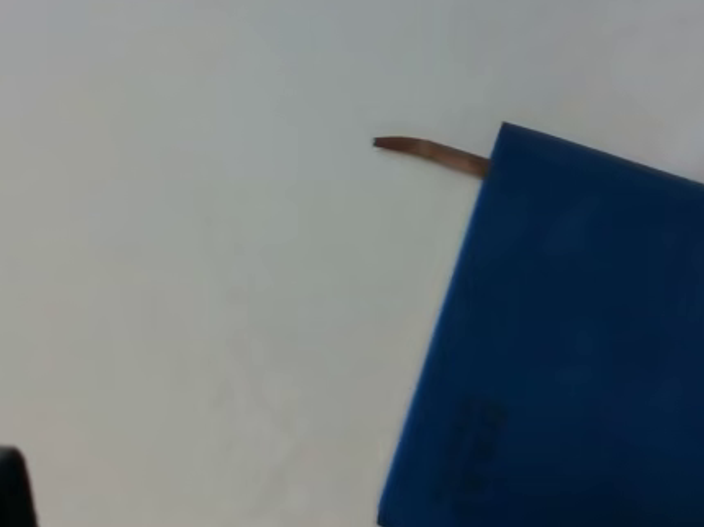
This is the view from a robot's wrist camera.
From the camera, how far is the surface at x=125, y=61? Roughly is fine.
Approximately 15 in.
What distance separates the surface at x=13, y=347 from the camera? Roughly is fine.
Approximately 15 in.
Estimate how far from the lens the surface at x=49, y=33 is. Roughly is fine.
Approximately 15 in.
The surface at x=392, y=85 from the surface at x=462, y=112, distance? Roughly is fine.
Approximately 1 in.
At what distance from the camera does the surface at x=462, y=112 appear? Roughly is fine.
Approximately 15 in.
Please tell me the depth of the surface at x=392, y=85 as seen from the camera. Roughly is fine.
Approximately 15 in.
